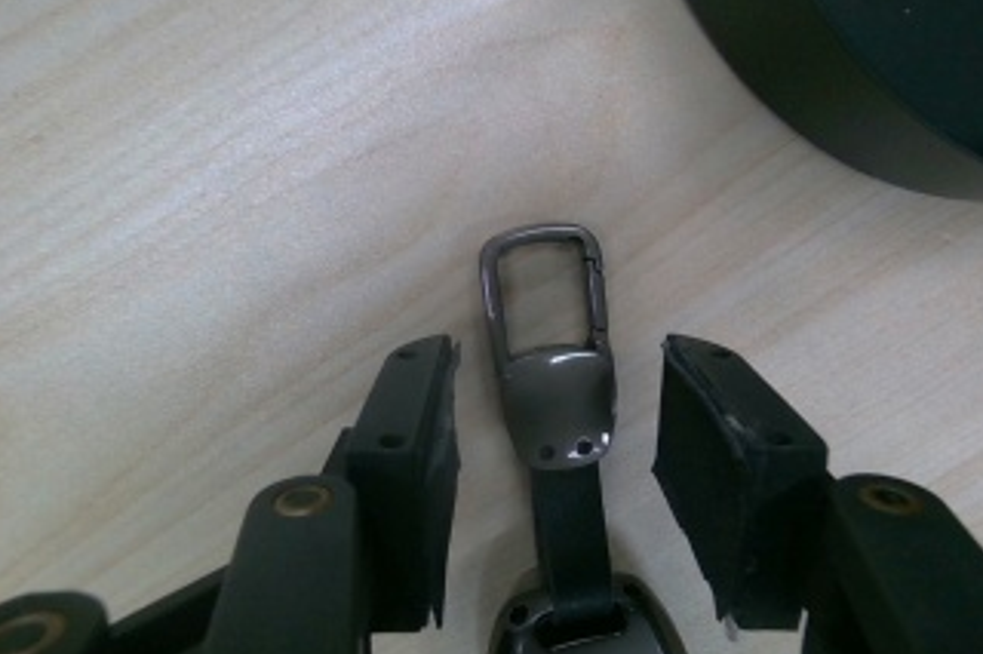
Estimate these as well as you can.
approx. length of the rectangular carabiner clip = 0.04 metres
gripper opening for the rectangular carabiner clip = 0.02 metres
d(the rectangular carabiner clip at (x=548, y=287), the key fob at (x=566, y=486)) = 0.04 metres
